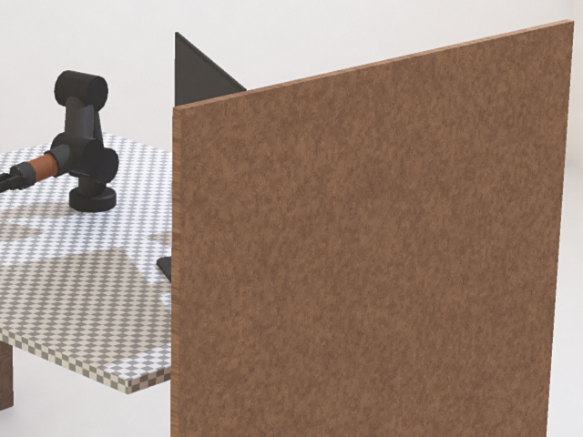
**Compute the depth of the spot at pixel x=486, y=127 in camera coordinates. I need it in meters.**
4.08

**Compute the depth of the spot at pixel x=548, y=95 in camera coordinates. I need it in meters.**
4.20

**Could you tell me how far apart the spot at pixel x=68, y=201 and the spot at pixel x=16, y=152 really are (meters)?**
0.47

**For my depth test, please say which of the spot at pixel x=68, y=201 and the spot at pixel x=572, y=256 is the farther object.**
spot at pixel x=572, y=256

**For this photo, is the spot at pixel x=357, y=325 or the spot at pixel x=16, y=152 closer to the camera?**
spot at pixel x=357, y=325

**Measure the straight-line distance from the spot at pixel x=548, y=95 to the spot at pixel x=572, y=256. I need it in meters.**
3.17

